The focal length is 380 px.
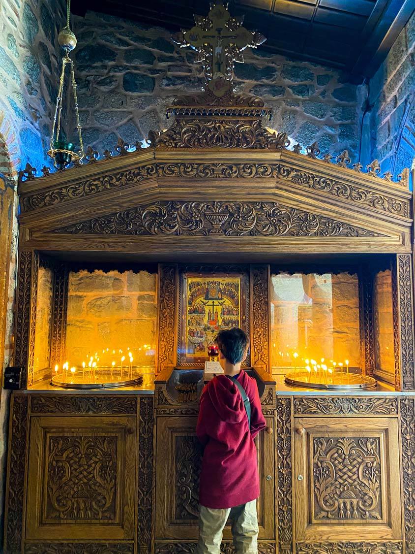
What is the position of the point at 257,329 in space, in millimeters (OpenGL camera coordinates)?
(440, -459, -3291)

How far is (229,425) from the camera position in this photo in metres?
2.10

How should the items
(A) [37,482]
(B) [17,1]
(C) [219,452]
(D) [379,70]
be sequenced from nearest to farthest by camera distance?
(C) [219,452], (A) [37,482], (B) [17,1], (D) [379,70]

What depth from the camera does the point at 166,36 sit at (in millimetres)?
4344

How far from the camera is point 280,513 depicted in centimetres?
249

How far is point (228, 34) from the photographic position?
2.74 m

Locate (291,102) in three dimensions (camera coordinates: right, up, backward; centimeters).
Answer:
(95, 196, -425)

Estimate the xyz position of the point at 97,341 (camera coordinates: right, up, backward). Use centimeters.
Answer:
(-99, -58, -338)

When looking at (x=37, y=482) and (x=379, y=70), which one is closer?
(x=37, y=482)

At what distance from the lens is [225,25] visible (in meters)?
2.74

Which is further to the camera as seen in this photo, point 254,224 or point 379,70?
point 379,70

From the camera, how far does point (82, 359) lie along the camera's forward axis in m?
3.37

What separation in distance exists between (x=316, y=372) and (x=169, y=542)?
5.41ft

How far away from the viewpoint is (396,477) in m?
2.54

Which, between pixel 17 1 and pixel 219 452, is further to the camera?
pixel 17 1

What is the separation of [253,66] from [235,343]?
3.50 m

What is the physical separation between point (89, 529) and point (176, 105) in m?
2.91

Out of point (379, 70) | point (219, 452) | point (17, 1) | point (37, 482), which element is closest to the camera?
point (219, 452)

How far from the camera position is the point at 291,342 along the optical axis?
135 inches

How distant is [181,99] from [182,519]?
2834 mm

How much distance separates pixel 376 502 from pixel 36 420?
7.74 feet

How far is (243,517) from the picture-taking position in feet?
7.20

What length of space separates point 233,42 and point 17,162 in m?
1.78
